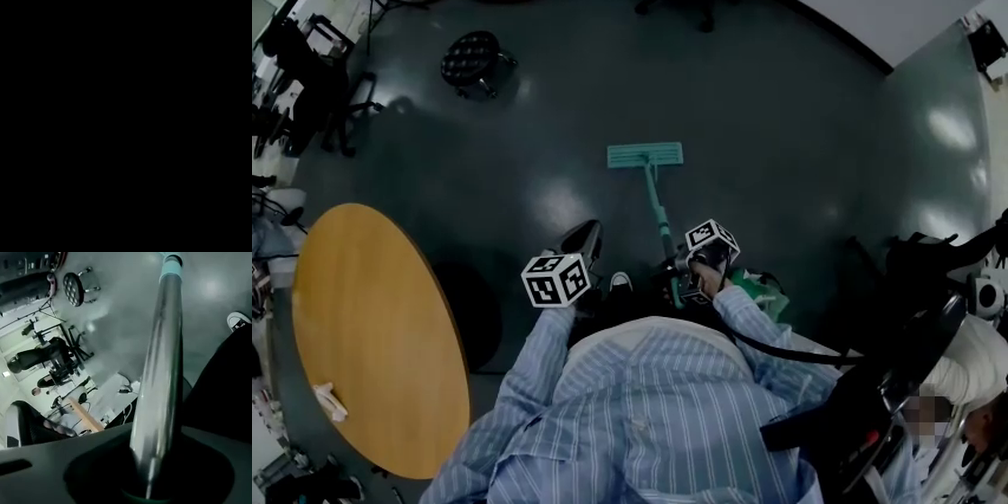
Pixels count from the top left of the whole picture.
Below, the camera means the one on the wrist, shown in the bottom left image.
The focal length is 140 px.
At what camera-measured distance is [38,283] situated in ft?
5.710

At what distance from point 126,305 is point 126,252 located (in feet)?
1.424

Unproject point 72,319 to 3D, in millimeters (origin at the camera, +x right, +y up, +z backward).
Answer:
(-942, 947, -2166)

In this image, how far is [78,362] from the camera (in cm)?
314.8

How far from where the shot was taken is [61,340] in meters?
2.068

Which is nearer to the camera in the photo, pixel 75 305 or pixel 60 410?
pixel 75 305

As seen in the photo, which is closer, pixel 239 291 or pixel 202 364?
pixel 239 291

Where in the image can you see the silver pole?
[159,351]

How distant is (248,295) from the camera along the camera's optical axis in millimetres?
410

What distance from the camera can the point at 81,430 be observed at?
5.384 feet

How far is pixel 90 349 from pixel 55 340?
1.908ft

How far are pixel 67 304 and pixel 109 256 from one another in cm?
138.2

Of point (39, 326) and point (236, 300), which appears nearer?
point (236, 300)

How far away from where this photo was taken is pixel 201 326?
709mm

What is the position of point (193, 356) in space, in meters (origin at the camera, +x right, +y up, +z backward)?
(0.487, 0.152, -0.901)

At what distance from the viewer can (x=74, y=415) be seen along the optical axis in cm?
161.2

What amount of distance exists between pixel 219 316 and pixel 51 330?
323.3 cm

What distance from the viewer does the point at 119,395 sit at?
1.900m
